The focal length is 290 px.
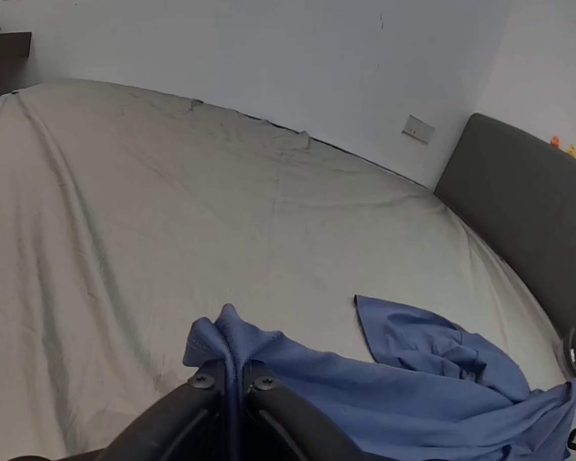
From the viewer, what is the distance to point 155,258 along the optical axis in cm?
31.5

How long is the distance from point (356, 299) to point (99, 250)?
34.5 centimetres

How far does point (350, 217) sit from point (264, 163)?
0.857 feet

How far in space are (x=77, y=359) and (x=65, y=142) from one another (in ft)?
1.619

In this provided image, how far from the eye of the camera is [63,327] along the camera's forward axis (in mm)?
194

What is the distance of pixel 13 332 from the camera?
0.161 m

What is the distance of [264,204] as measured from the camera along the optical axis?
1.777ft

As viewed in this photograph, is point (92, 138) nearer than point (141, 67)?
Yes

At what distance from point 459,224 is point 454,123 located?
0.577 m

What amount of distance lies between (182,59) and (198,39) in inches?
4.51

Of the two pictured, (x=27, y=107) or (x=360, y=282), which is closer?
(x=360, y=282)

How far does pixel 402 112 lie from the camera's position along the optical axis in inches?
49.47

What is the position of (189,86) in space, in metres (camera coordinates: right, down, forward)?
(-0.402, -0.630, 1.100)

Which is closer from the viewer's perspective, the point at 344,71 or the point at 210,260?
the point at 210,260

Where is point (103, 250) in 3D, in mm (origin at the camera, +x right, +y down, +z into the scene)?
(-214, 23, 289)

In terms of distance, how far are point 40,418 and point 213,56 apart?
4.190 feet

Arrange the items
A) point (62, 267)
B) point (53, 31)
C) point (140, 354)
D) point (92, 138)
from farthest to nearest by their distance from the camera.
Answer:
point (53, 31) → point (92, 138) → point (62, 267) → point (140, 354)

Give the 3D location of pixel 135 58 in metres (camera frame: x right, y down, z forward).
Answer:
(-0.627, -0.765, 0.991)

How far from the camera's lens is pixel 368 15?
39.73 inches

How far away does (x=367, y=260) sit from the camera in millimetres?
515

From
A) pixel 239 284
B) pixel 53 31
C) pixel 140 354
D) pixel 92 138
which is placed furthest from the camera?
pixel 53 31

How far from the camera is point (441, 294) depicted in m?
0.527

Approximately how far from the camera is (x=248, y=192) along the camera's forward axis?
55.5cm
